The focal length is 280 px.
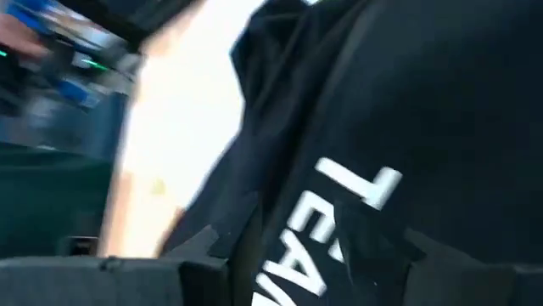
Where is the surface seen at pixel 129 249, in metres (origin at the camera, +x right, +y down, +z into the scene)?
(-0.212, 0.141, 0.405)

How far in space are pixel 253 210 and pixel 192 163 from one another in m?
0.30

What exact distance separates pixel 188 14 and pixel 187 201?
37.2 cm

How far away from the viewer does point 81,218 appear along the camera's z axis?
47.3cm

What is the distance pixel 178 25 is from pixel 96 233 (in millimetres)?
412

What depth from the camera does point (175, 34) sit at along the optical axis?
53.4cm

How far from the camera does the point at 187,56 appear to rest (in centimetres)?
47.6

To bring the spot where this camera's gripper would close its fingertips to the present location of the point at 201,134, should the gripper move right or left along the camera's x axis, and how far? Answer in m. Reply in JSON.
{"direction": "left", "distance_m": 0.108}

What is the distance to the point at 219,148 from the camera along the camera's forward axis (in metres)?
0.35

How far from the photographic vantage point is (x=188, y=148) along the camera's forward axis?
0.39 meters

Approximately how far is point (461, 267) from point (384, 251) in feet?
0.07

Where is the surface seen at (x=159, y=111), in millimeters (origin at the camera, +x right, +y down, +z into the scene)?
(-195, -74, 477)

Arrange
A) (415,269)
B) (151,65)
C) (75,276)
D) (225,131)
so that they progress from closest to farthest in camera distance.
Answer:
(75,276)
(415,269)
(225,131)
(151,65)

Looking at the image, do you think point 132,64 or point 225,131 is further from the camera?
point 132,64

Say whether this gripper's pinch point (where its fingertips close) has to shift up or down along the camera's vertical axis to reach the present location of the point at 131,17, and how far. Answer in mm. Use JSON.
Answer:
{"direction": "up", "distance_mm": 305}

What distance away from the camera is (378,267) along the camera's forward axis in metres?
0.07

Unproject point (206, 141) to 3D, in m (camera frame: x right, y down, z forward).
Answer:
(-0.088, -0.017, 0.368)

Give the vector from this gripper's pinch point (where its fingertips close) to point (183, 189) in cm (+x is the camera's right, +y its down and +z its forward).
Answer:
(-12.9, 2.9, 25.7)

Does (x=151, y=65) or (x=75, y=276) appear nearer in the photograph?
(x=75, y=276)

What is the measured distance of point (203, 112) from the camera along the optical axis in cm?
39.3

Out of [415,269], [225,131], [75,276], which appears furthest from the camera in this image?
[225,131]

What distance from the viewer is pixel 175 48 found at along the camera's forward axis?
0.52 m

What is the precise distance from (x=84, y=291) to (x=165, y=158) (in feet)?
1.34

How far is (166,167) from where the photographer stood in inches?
16.11

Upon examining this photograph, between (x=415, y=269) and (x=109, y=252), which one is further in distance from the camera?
(x=109, y=252)

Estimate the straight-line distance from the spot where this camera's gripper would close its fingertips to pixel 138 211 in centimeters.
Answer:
38.5

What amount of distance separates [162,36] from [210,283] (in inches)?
24.66
